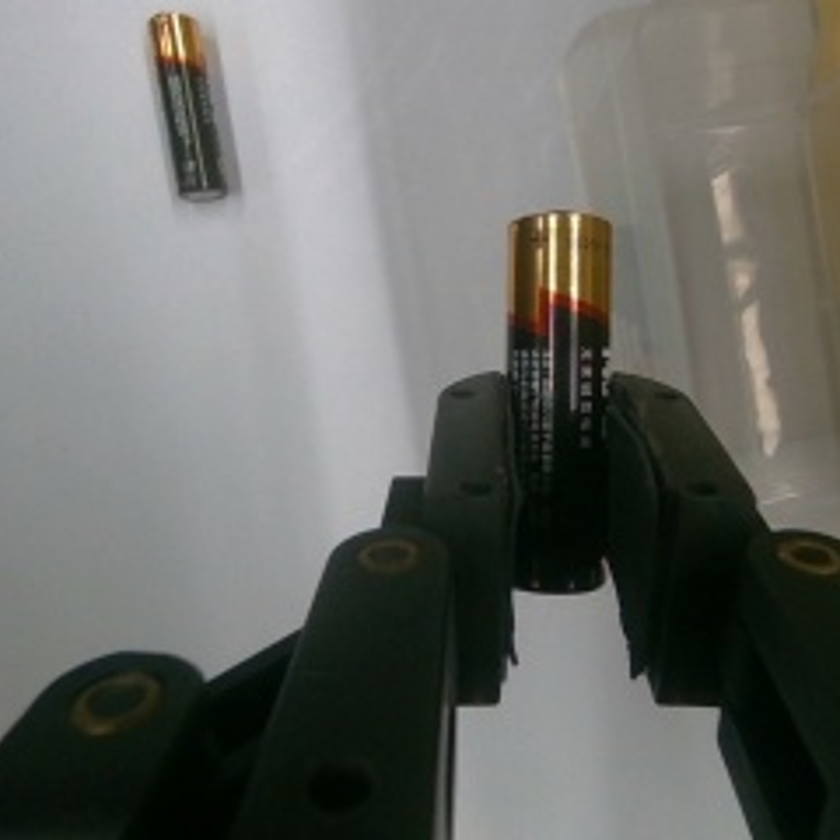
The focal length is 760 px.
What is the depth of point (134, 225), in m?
0.224
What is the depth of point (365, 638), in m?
0.061
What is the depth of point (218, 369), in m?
0.230
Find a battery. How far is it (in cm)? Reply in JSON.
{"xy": [554, 393], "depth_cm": 10.2}
